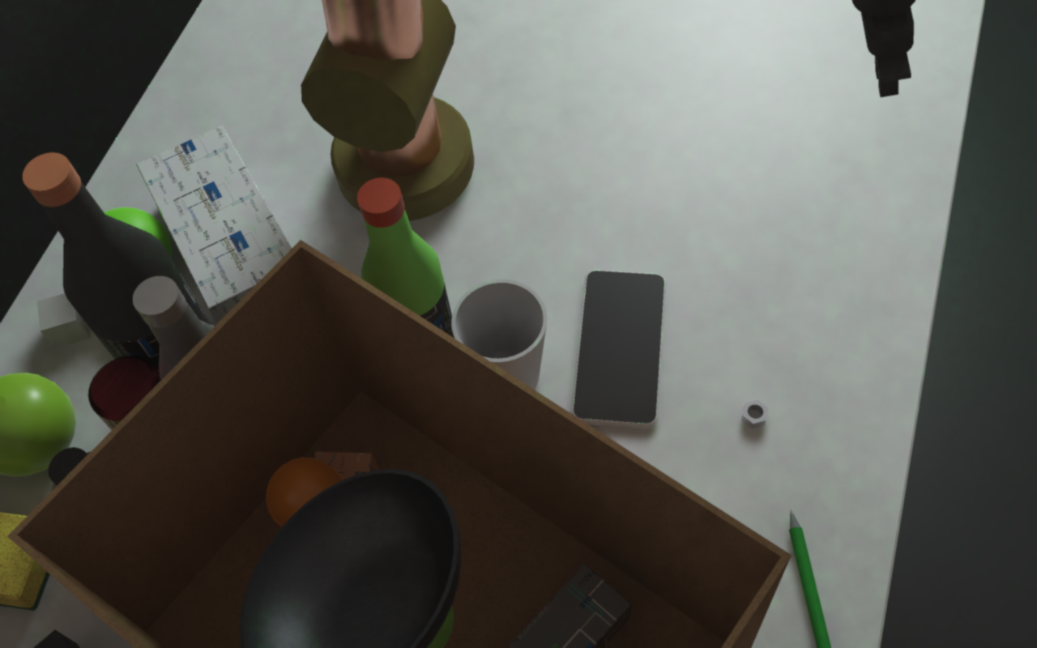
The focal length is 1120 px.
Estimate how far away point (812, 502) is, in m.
0.88
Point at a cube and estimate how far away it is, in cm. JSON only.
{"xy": [61, 321], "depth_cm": 97.0}
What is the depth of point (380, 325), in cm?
78.0
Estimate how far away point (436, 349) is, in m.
0.74
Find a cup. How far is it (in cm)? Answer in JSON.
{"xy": [504, 326], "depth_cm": 93.2}
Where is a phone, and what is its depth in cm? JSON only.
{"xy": [620, 349], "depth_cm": 94.6}
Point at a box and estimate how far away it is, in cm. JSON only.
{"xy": [215, 217], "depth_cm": 97.6}
